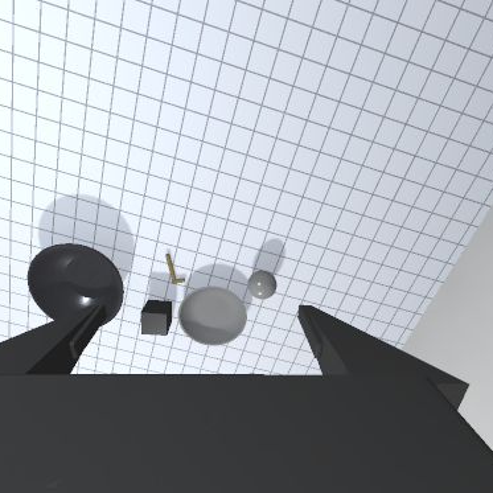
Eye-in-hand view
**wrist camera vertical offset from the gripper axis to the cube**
down: 149 millimeters

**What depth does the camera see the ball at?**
approx. 347 millimeters

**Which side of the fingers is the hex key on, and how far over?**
left: 64 millimeters

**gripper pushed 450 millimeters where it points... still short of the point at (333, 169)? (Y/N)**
N

